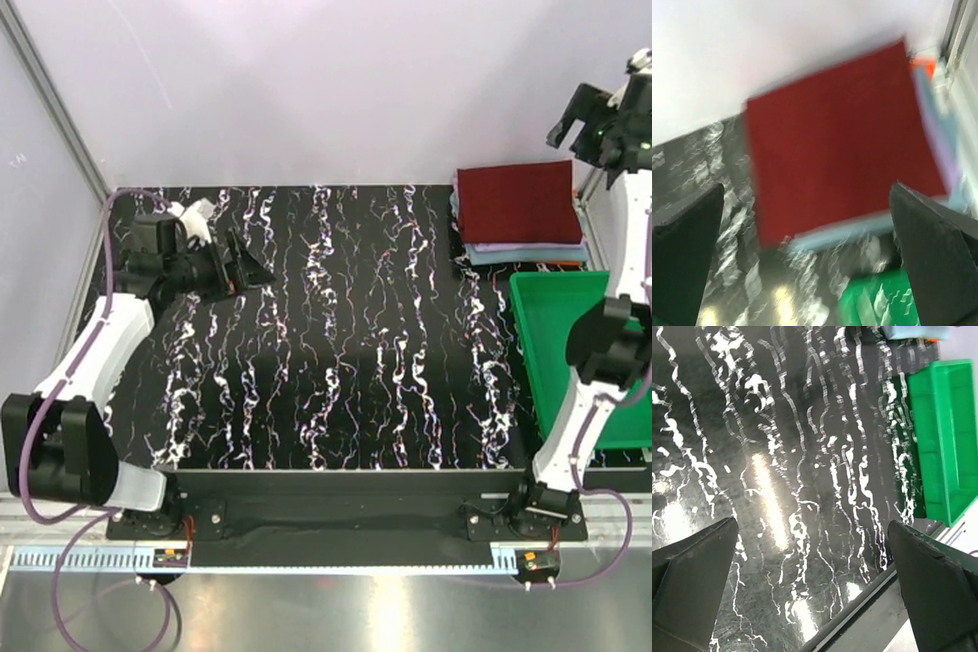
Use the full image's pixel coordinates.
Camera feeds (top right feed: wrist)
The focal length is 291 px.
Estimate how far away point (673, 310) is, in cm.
9.4
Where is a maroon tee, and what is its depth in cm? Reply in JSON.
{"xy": [840, 142], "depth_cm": 40.3}
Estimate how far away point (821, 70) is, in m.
0.435
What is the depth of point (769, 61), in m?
0.409
